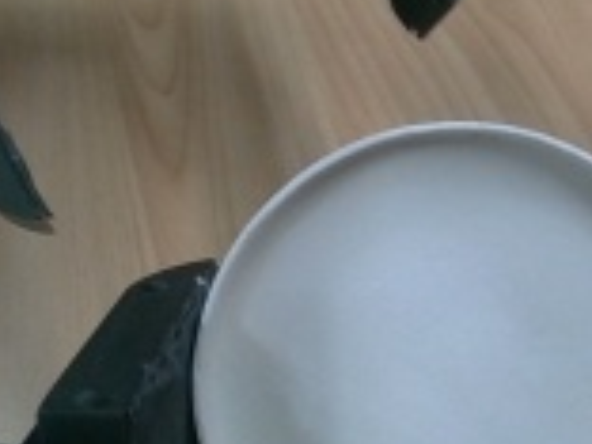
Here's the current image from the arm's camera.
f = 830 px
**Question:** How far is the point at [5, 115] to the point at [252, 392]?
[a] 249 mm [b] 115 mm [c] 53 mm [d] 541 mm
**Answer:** a

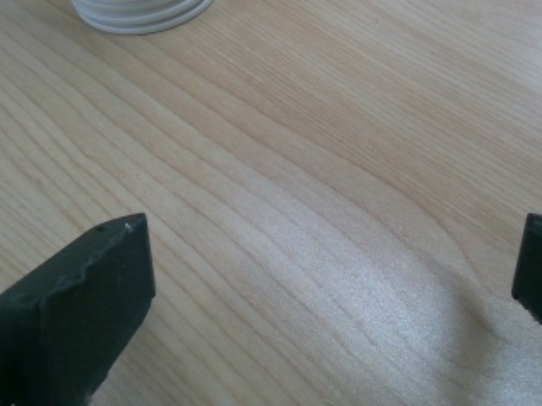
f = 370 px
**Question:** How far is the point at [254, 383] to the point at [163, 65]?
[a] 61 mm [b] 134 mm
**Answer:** b

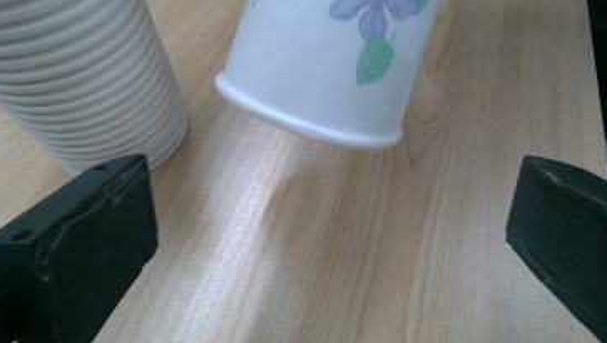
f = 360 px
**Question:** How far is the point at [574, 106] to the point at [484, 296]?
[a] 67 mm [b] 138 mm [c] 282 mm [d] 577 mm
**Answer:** b

